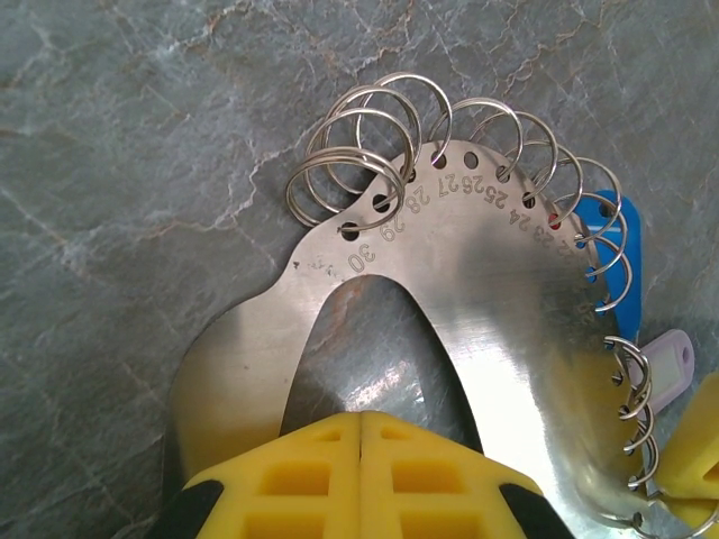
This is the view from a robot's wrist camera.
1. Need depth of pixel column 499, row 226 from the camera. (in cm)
10.8
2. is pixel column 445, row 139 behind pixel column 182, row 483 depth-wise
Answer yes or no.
Yes
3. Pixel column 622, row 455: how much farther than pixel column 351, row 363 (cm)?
2.3
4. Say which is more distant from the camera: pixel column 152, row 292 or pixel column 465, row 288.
pixel column 465, row 288
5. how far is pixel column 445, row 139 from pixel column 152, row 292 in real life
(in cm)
7.2
